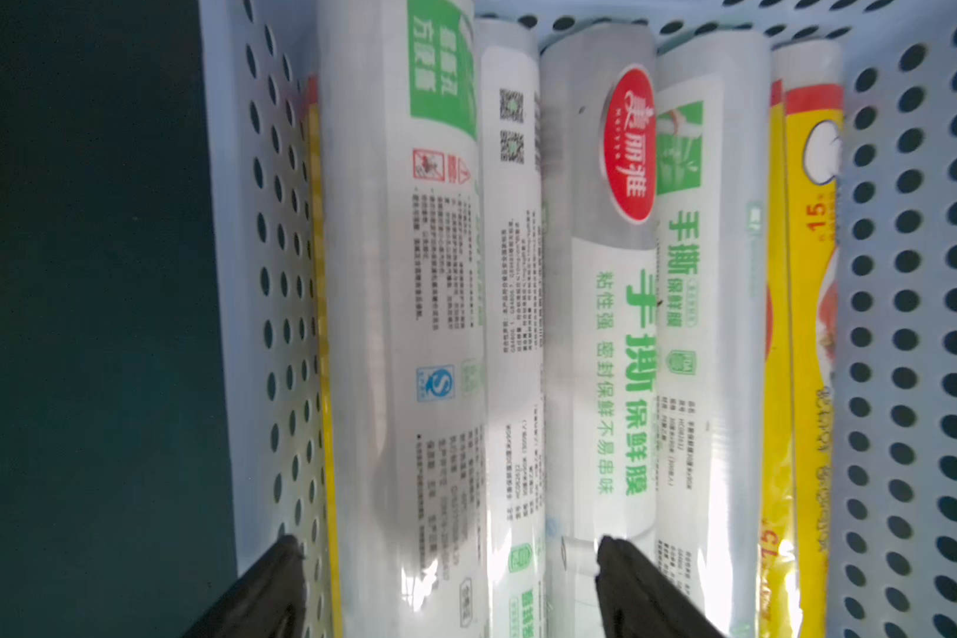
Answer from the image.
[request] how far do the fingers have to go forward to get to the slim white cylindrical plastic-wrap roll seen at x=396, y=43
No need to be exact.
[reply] 0.06 m
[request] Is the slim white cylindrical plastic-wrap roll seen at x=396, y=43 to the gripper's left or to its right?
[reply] Left
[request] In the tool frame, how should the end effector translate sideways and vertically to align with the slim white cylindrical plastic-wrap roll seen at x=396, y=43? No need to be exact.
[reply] 0.01 m to the left, 0.10 m up
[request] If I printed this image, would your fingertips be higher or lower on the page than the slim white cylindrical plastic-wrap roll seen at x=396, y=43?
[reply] Lower
